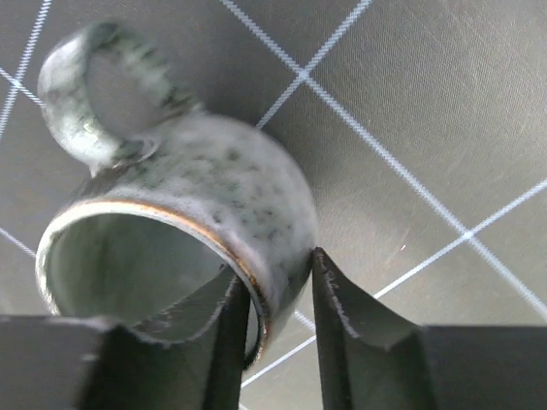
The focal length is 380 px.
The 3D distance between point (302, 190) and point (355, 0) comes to 3.0in.
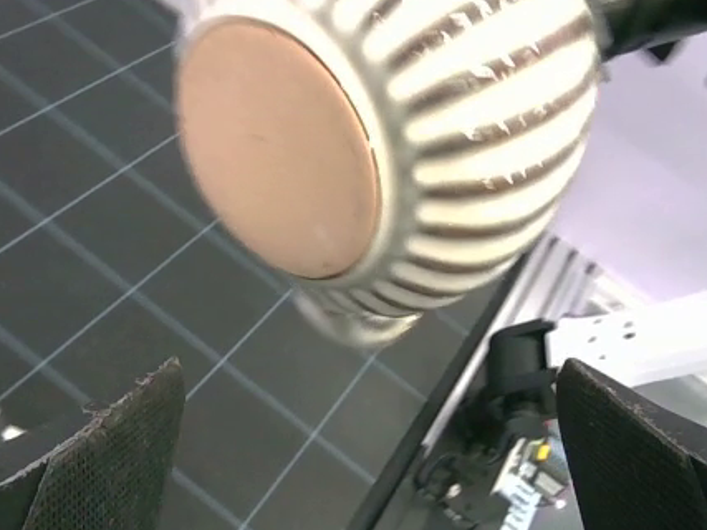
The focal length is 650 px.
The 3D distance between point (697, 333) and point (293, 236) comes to 16.2in.
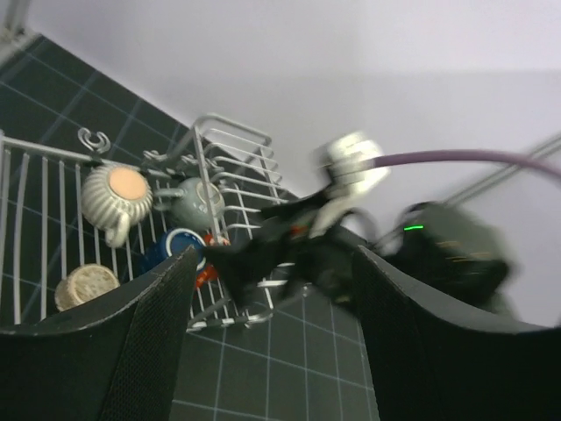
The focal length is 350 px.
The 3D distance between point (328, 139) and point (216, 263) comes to 28.1in.
